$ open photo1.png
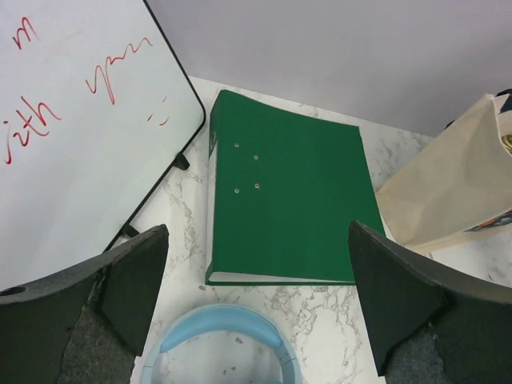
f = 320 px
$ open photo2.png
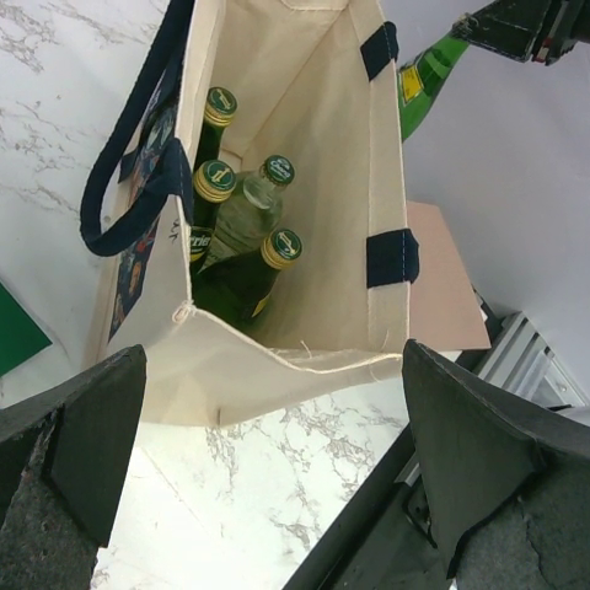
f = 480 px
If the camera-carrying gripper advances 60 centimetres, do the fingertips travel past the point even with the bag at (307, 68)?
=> Yes
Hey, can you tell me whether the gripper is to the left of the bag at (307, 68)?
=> Yes
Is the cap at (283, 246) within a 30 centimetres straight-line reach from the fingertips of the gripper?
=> Yes
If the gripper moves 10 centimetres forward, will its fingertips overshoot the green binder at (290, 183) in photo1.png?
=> No
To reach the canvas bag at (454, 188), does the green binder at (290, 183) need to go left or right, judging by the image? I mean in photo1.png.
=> Right
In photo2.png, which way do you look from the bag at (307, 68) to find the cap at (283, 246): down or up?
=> Down
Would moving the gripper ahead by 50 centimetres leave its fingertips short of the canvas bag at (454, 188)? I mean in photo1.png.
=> No
